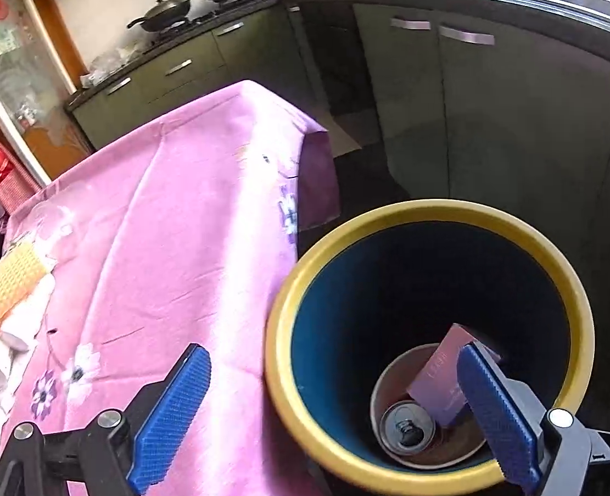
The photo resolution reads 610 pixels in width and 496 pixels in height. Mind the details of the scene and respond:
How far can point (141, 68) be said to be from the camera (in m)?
1.459

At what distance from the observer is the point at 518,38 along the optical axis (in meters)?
0.352

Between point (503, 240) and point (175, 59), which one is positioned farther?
point (175, 59)

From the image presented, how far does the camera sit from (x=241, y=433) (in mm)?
165

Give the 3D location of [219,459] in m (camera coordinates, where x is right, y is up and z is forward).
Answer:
(-0.046, -0.107, 0.146)

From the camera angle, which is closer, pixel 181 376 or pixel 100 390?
pixel 181 376

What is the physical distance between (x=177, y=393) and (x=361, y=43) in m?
1.067

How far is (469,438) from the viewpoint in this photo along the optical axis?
24.8 centimetres

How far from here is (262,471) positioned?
168mm

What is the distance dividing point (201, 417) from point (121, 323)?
0.379 ft

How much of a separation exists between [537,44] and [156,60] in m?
1.730

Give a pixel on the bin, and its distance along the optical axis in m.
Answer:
(429,478), 0.141 m

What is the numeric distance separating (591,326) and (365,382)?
0.226m

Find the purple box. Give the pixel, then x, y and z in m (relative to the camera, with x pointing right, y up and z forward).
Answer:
(445,374), at (0.118, -0.107, 0.257)

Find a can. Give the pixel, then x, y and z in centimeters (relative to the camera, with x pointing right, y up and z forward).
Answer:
[408, 429], at (9.3, -16.6, 27.0)

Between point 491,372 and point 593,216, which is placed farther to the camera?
point 593,216

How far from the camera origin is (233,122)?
40.3cm

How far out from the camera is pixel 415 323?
1.107ft

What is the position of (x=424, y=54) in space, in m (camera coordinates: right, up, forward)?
(0.251, 0.427, 0.623)

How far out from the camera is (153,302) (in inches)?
9.22
